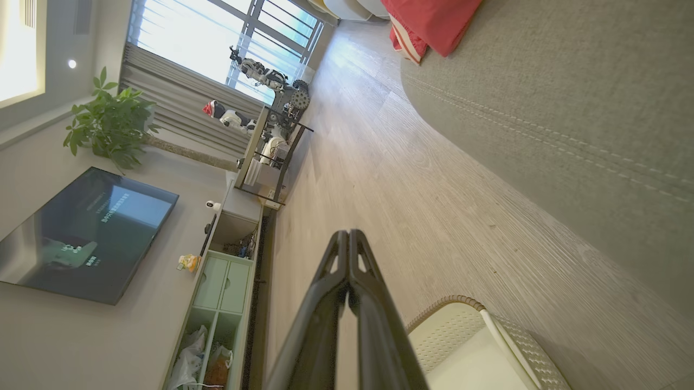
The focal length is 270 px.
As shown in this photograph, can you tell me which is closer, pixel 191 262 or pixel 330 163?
pixel 330 163

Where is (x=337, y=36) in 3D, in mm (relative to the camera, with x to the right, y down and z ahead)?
(-94, -1727, 2902)

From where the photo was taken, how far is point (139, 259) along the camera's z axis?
195.4 centimetres

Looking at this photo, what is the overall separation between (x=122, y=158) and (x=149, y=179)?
416 millimetres

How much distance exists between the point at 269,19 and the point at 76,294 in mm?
3368

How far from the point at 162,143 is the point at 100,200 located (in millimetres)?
998

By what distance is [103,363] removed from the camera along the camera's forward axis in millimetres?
1443

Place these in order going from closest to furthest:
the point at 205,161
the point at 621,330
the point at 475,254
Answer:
1. the point at 621,330
2. the point at 475,254
3. the point at 205,161

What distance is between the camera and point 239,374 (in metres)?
1.384

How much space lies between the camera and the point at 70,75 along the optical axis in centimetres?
282.5

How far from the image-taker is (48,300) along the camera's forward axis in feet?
5.153

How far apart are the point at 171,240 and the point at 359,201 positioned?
6.170ft

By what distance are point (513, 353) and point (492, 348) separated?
0.108 meters

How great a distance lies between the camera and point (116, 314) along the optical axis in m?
1.653

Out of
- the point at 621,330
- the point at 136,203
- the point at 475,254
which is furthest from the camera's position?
the point at 136,203

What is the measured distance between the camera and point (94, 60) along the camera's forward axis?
307.2cm

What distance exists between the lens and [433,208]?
74.2cm

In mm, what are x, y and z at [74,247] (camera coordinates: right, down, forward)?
(-1909, 365, 1838)

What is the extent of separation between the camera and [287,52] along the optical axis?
3.522 m

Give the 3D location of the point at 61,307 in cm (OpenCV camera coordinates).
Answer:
(-173.2, 68.2, 157.2)

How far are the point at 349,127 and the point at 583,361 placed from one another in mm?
1394

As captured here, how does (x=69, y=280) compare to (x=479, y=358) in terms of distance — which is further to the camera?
(x=69, y=280)

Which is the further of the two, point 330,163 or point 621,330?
point 330,163
